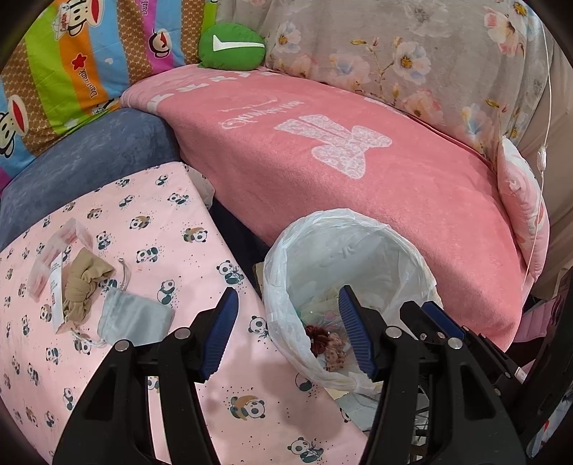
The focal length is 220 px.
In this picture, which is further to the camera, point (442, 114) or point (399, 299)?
point (442, 114)

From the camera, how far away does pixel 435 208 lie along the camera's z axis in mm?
354

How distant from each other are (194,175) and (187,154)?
151 mm

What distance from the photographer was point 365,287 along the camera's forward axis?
404mm

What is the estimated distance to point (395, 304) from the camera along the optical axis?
12.74 inches

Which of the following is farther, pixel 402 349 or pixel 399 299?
pixel 399 299

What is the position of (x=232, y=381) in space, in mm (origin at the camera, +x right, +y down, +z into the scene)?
(-55, 152, 182)

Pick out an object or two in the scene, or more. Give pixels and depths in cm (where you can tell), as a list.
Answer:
- green cushion [231, 47]: 77.6 cm
- lined bin [344, 229]: 34.1 cm
- beige scrunchie [335, 352]
- knotted tan cloth [84, 286]
- panda-print bench [172, 229]: 29.1 cm
- pink blanket [358, 172]: 37.3 cm

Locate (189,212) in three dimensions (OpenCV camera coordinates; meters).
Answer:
(-0.151, -0.031, 0.317)

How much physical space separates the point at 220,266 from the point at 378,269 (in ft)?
0.887

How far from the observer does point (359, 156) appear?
41.2cm

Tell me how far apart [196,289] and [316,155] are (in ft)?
0.964

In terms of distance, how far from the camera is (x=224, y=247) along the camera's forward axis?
28.9cm

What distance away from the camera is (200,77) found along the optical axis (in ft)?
2.304

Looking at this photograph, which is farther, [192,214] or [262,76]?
[262,76]

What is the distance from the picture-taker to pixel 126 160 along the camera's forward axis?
508 millimetres

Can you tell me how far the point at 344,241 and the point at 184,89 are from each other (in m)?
0.724

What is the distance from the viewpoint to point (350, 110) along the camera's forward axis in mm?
603
